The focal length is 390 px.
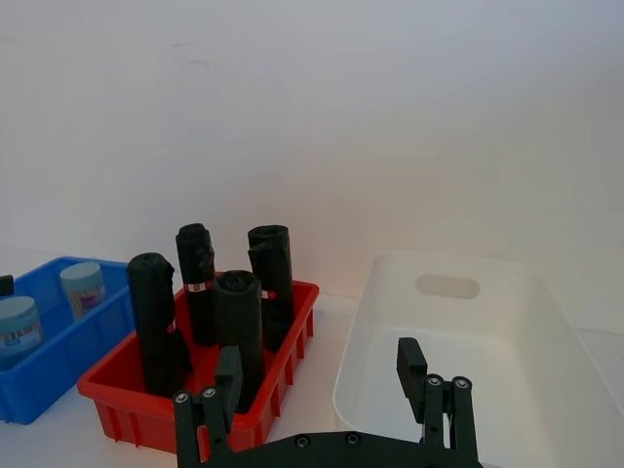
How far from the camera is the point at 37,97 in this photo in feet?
2.10

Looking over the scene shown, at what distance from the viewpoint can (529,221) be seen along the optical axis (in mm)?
500

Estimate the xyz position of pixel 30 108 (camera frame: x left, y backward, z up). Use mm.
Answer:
(480, -652, 216)

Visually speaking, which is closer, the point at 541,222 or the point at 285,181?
the point at 541,222

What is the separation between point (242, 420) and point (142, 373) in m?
0.17

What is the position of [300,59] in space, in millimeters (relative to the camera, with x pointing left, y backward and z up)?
(13, -507, 232)

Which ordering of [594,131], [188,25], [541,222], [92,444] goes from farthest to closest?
[188,25]
[541,222]
[594,131]
[92,444]

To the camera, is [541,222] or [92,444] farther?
[541,222]

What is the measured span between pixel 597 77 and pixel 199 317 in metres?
0.54

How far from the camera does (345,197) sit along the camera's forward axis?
22.06 inches

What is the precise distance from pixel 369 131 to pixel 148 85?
0.34 m

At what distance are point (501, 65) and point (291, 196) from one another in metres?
0.32

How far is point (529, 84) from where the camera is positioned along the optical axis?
0.44 metres

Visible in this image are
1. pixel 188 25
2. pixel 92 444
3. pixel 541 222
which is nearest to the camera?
pixel 92 444

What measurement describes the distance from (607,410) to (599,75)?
1.159ft

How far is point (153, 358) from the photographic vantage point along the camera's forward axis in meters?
0.39

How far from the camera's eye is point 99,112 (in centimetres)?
62.0

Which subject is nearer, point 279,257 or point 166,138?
point 279,257

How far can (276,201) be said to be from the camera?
0.59m

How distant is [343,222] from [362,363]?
0.22 m

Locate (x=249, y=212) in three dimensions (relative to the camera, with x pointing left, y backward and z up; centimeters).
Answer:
(9.8, -61.4, 3.6)

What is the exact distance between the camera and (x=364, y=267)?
597 millimetres

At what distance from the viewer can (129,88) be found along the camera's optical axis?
0.59m
